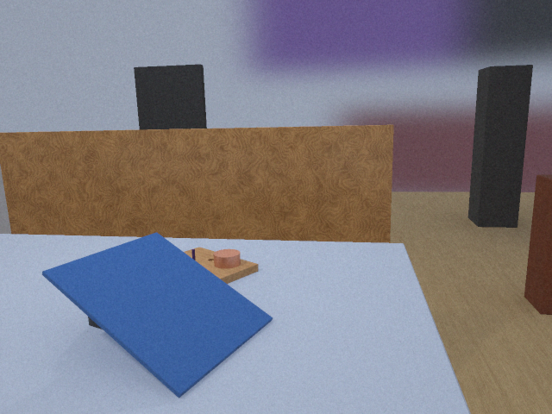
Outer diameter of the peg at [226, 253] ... 0.04 metres
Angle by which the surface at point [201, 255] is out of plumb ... 90 degrees
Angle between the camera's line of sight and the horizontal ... 12 degrees
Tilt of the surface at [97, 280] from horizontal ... 26 degrees
